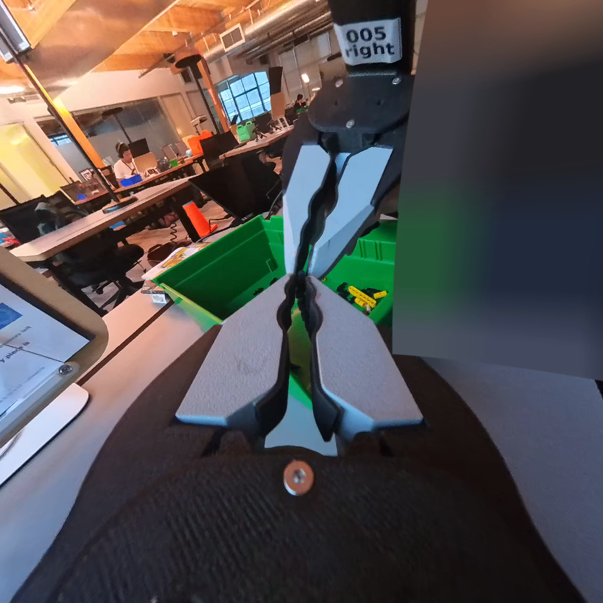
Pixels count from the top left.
Input: Depth of the spot at pixel <264, 173> from the viewer? Write numbers in words.
Output: Ninety-eight centimetres.
Input: In this picture, how far from the camera is the spot at pixel <507, 442>? Write numbers in words.
Output: Nineteen centimetres.
Input: Give me the depth of the spot at pixel <351, 458>. Write numbers in words.
Output: Five centimetres.
Input: Depth check: which is nearer the camera, the spot at pixel <50, 317> or the spot at pixel <262, 182>?
Output: The spot at pixel <50, 317>.
Input: what is distance of the spot at pixel <59, 514> to the camera
Write numbers in words.
Output: Twenty-four centimetres.
Input: How far is the spot at pixel <262, 182> away from the spot at pixel <59, 514>? Write numbers in words.
Output: Ninety-five centimetres.
